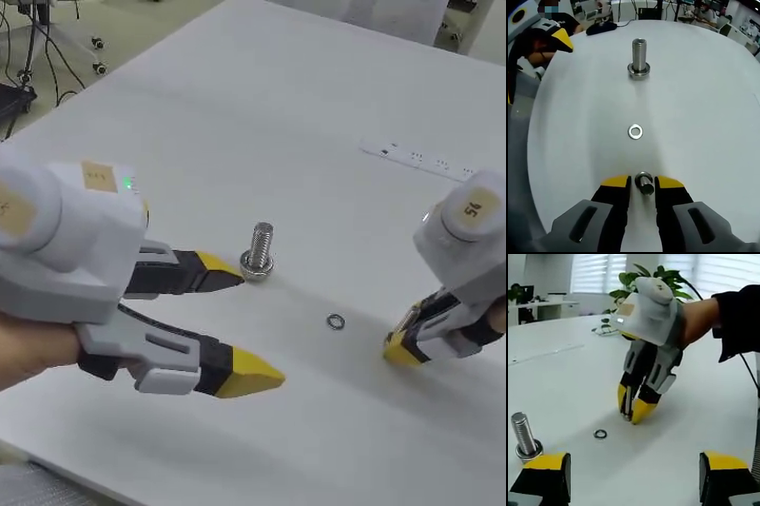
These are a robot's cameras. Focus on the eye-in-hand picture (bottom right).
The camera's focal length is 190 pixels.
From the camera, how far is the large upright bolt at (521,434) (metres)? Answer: 0.16 metres
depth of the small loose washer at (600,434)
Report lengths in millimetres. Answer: 252 millimetres
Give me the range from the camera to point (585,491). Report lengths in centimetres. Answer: 17 centimetres
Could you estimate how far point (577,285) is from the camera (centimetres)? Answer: 378 centimetres
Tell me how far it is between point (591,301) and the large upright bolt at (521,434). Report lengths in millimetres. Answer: 3871 millimetres
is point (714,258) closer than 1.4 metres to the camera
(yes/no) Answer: no
